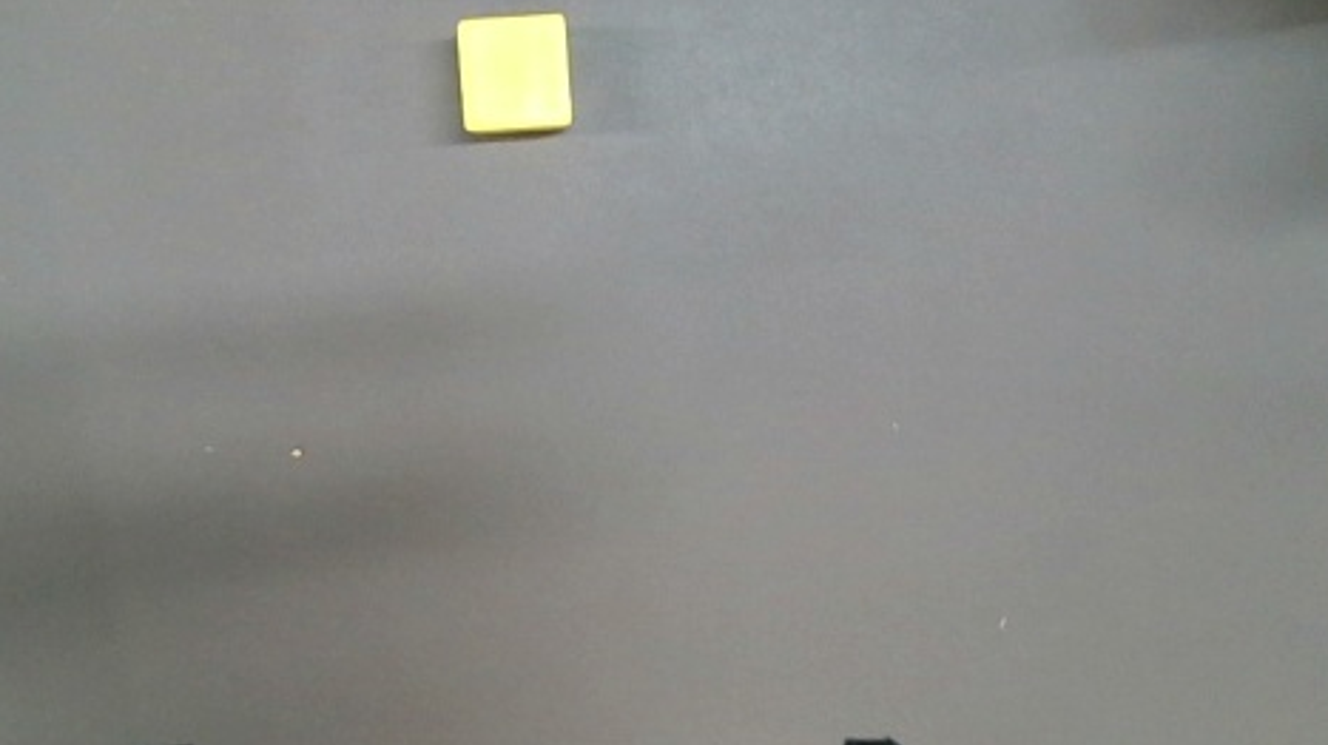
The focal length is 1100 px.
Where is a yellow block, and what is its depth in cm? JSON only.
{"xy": [513, 58], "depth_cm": 50.7}
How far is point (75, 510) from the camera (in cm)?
57.6
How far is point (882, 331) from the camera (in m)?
0.574
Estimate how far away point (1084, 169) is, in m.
0.563
